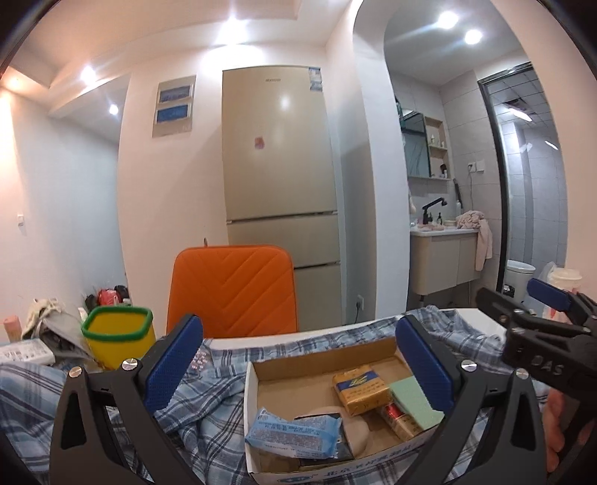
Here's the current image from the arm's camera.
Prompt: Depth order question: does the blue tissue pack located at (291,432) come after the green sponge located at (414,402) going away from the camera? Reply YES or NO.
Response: NO.

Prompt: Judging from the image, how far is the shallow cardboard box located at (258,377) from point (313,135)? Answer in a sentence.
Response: I'd say 1.043 metres.

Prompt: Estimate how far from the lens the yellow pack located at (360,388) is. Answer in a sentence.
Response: Its depth is about 0.228 metres.

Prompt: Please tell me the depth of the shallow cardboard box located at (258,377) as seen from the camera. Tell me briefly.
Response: 0.299 metres.

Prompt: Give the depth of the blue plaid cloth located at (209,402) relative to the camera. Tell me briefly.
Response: Roughly 0.232 metres.

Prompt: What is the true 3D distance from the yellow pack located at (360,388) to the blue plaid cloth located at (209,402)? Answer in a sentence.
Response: I get 0.191 metres.

